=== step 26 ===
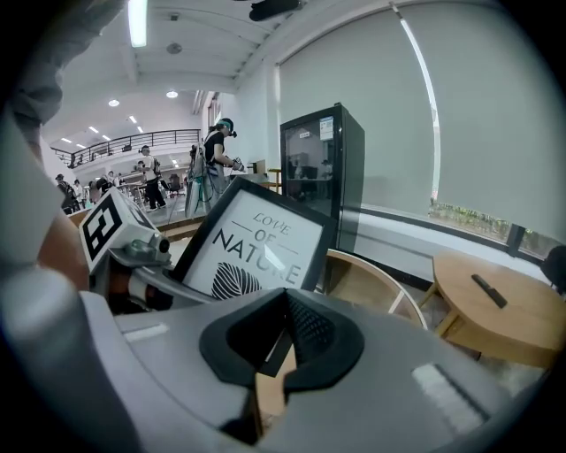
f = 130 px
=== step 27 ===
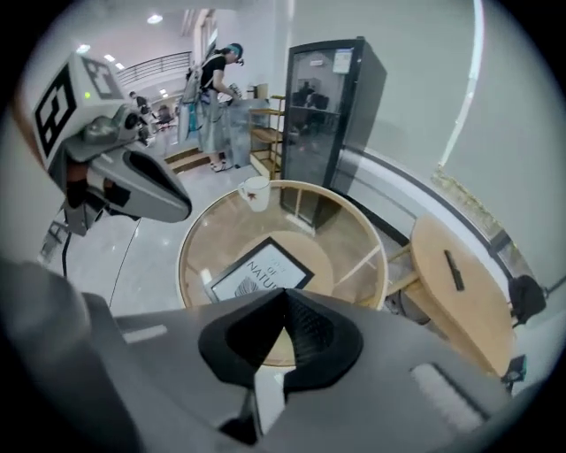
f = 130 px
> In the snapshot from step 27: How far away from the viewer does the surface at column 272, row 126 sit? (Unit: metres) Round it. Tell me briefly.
1.40m from the camera.
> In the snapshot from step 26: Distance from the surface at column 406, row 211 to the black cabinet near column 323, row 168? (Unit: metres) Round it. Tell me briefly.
Estimated: 0.83m.
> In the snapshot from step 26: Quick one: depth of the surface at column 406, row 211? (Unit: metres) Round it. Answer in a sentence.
It's roughly 0.83m from the lens.
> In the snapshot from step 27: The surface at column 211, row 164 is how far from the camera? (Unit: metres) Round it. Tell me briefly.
Looks like 1.54m.
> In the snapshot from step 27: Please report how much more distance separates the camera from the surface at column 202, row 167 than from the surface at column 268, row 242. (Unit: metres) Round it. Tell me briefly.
About 1.29m further away.
